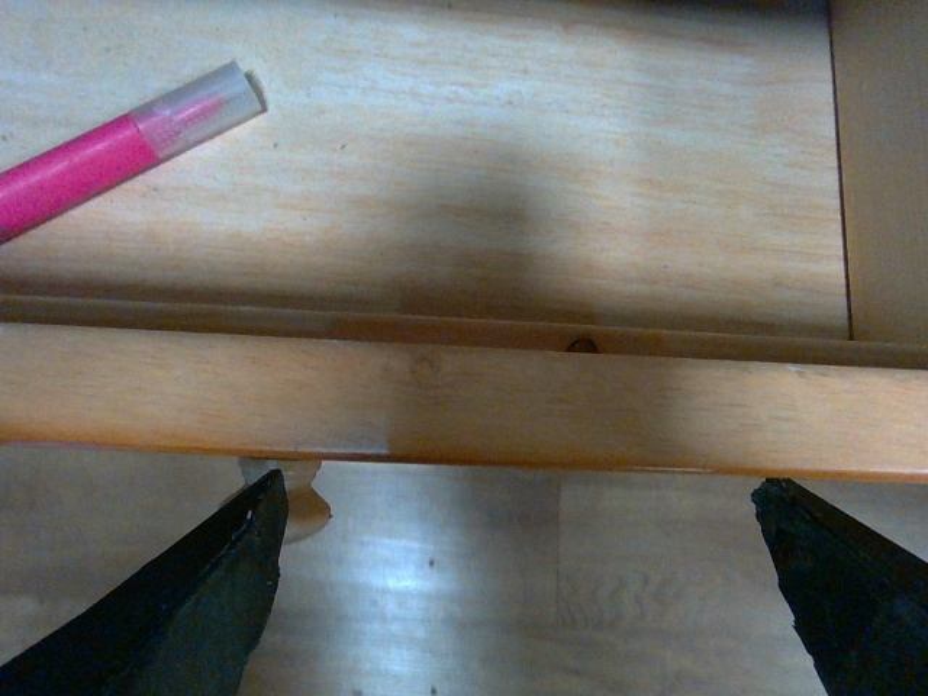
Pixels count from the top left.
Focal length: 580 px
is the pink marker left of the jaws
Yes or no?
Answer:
Yes.
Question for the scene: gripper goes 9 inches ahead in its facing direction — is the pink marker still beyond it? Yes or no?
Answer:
No.
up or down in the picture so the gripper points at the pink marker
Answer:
Shift up, then it points at the pink marker.
